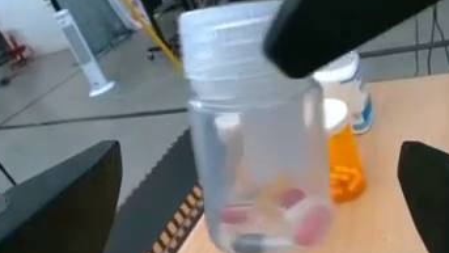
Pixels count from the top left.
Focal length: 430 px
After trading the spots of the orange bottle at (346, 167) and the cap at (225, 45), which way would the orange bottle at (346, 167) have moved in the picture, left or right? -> Left
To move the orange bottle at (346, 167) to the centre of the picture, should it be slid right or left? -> Left
